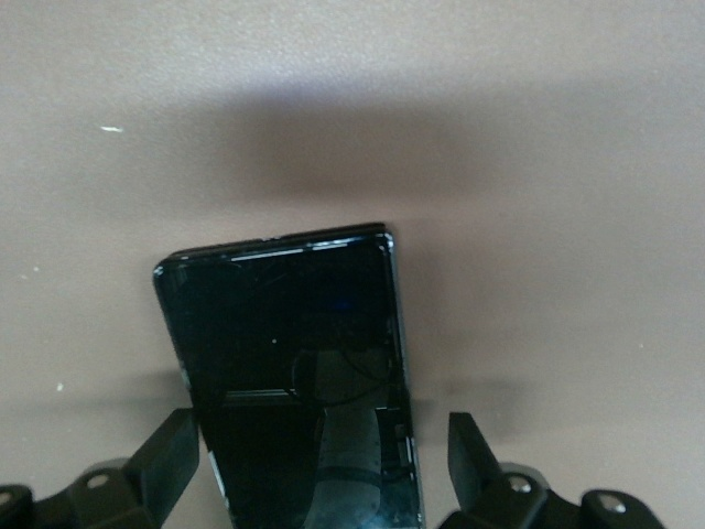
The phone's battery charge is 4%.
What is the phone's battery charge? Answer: 4%
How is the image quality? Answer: Dim, soft and slightly grainy
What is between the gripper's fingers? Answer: A dark, glossy phone is between the gripper's two fingers.
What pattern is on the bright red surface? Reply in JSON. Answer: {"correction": "the surface is not bright red; it is a plain beige-grey", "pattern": "none"}
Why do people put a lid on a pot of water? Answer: A lid traps heat, so the water boils sooner.
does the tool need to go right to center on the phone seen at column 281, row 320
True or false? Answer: false
